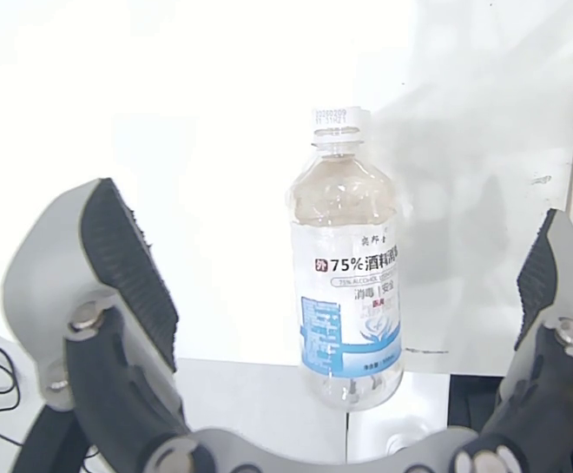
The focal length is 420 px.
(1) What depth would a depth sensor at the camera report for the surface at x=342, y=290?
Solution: 8.6 inches
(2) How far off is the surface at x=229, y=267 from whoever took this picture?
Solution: 12.2 inches
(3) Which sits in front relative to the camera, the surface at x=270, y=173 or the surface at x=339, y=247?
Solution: the surface at x=339, y=247
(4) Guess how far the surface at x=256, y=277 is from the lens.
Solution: 12.2 inches
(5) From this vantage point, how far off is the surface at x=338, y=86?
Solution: 10.2 inches
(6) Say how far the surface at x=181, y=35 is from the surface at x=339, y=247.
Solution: 6.9 inches
